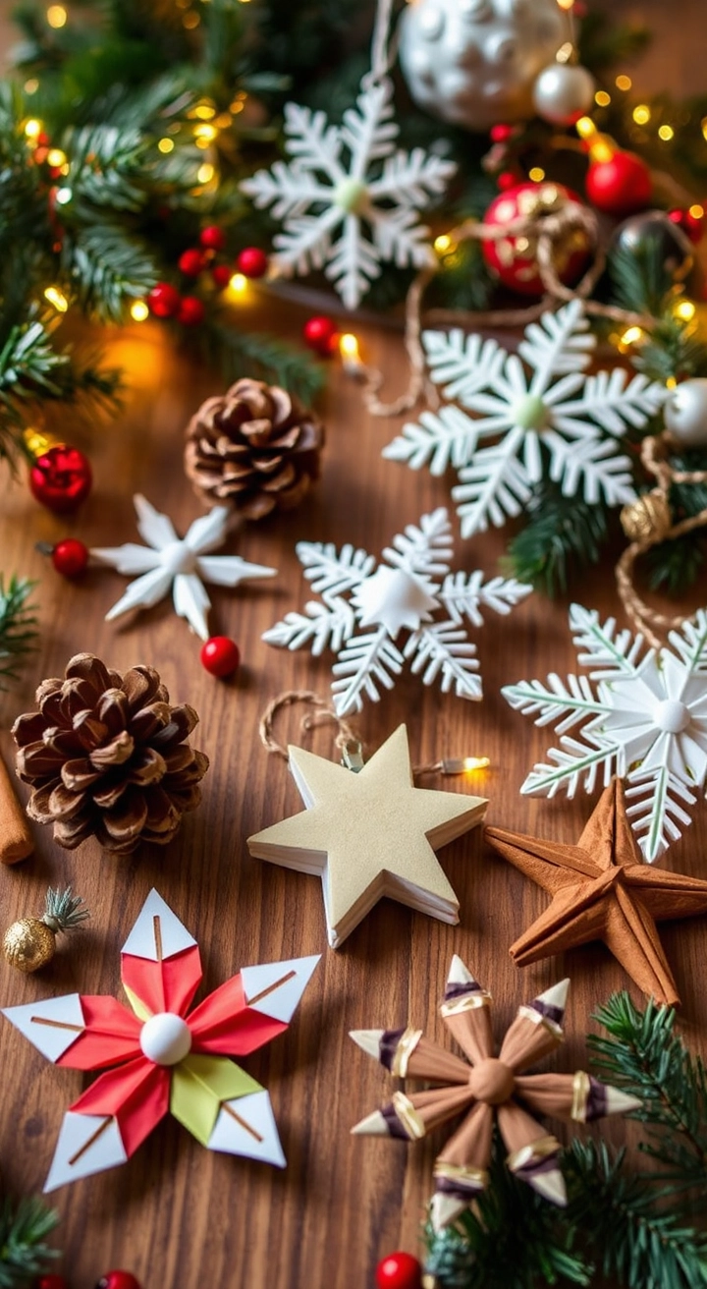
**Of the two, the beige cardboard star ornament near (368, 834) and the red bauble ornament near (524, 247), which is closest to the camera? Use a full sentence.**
Comparing the beige cardboard star ornament near (368, 834) with the red bauble ornament near (524, 247), the nearer to the camera is the beige cardboard star ornament.

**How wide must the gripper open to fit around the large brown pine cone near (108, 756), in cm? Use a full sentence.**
In reality, the large brown pine cone near (108, 756) is 6.7 cm wide.

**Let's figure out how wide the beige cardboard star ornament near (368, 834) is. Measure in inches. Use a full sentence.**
The beige cardboard star ornament near (368, 834) is approximately 3.2 in in width.

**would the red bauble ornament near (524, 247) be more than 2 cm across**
yes

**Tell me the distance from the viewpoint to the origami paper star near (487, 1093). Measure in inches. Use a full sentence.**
The origami paper star near (487, 1093) has a depth from the camera of 21.3 in.

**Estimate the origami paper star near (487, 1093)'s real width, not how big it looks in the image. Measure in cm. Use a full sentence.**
To grasp the origami paper star near (487, 1093), the gripper must open about 9.6 cm.

